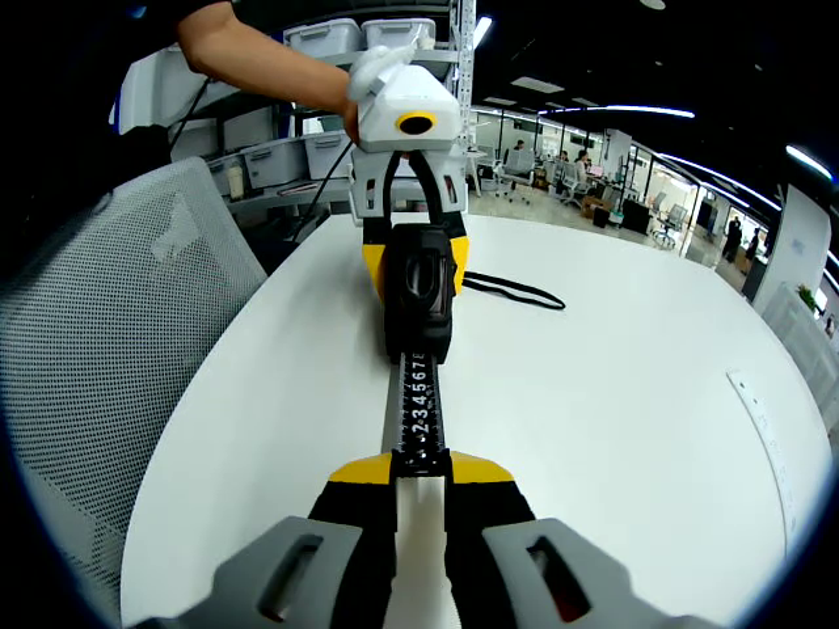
- the numbered blade width, estimated (centimeters): 2.1
- depth at the numbered blade (centimeters): 13.0
